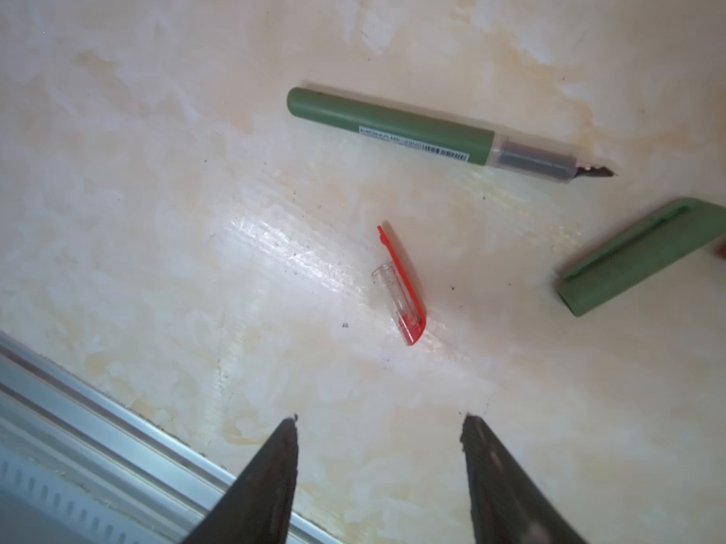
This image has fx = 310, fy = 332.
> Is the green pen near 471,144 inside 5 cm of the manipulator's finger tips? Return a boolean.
false
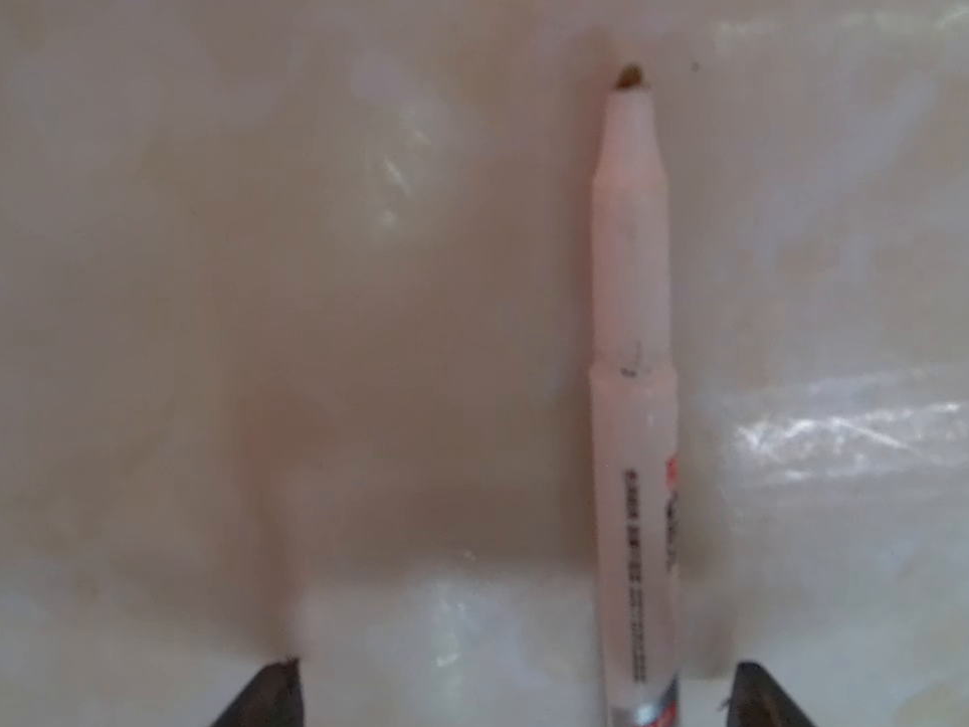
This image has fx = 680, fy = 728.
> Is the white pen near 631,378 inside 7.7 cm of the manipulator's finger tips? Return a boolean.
true
